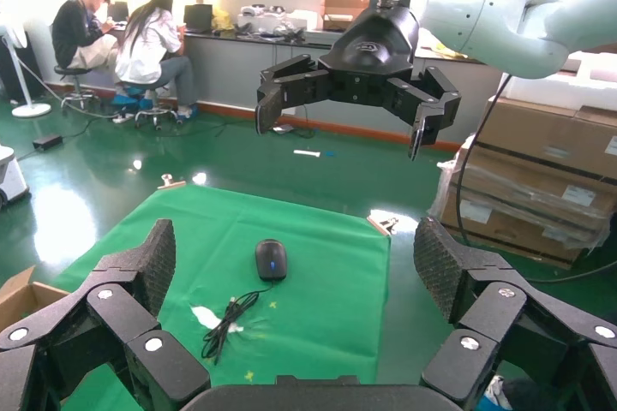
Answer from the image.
Q1. How long do you think the black mouse @ 270,253 is? Report lengths in centimeters. A rough figure will do. Leave out the unit.
A1. 8

Q2. Is the black mouse @ 270,253's width under 3 centimeters?
A2. no

Q3. Find which of the black mouse @ 270,253 and the box @ 572,145 lies farther from the camera.
A3. box

